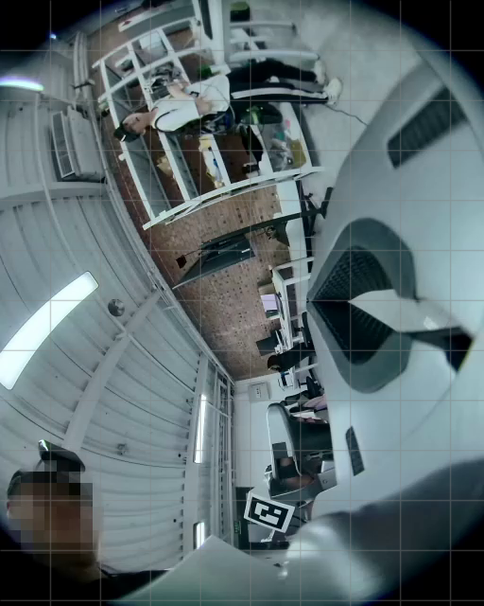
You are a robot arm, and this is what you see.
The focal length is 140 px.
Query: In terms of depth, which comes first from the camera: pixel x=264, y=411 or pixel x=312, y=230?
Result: Pixel x=312, y=230
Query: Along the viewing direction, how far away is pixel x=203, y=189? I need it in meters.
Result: About 1.60 meters
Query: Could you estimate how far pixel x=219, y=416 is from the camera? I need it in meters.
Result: About 3.27 meters
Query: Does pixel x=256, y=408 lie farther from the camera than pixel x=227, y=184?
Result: Yep
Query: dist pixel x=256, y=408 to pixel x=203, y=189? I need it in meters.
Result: About 5.18 meters
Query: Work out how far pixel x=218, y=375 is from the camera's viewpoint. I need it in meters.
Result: About 4.04 meters
